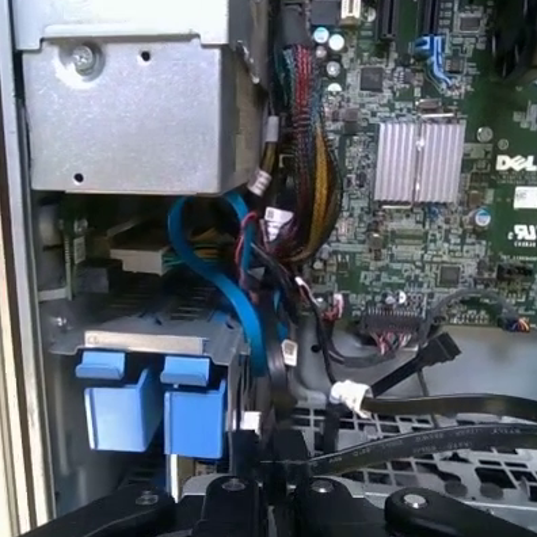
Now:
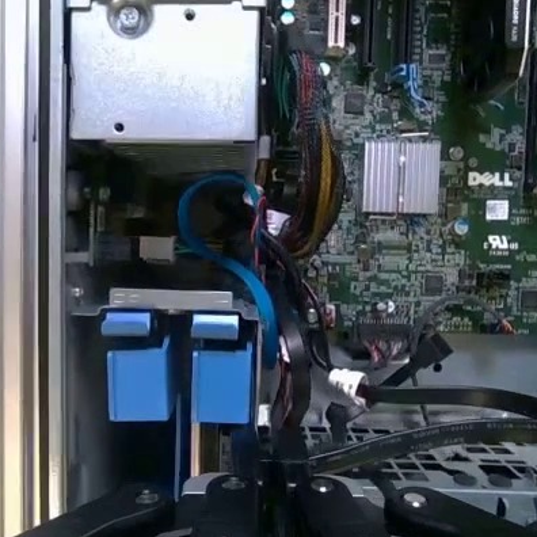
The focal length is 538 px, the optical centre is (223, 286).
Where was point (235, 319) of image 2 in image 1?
[205, 363]
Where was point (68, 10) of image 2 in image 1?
[18, 52]
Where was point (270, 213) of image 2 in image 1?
[271, 211]
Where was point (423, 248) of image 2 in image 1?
[441, 238]
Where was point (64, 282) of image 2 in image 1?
[38, 322]
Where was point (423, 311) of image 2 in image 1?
[436, 303]
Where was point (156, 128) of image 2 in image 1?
[116, 179]
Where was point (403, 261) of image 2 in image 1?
[418, 251]
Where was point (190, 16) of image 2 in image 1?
[147, 56]
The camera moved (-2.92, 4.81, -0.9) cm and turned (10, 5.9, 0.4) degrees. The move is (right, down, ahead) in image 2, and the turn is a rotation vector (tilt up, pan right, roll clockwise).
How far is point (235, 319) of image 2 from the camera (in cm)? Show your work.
Same point in image 1: (205, 363)
Lens distortion: small
With the camera's turn undone = (205, 363) rotated by (-10, -5.9, -0.4) degrees = (148, 464)
Disparity in y = 464 - 319 = 145 px
Pixels from centre = 464 - 286 = 178 px
Depth = (focal length * move down - pixels from centre * move ahead) / disparity = (538 * 4.81 - 178 * (-0.9)) / 145 = (2587.78 - (-160.2)) / 145 = 2747.98 / 145 = 19.0 cm
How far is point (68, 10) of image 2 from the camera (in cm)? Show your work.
Same point in image 1: (18, 52)
Lens distortion: small
With the camera's turn undone = (18, 52) rotated by (-10, -5.9, -0.4) degrees = (-35, 151)
Disparity in y = 151 - 10 = 141 px
Pixels from centre = 151 - 286 = -135 px
Depth = (focal length * move down - pixels from centre * move ahead) / disparity = (538 * 4.81 - (-135) * (-0.9)) / 141 = (2587.78 - 121.5) / 141 = 2466.28 / 141 = 17.5 cm
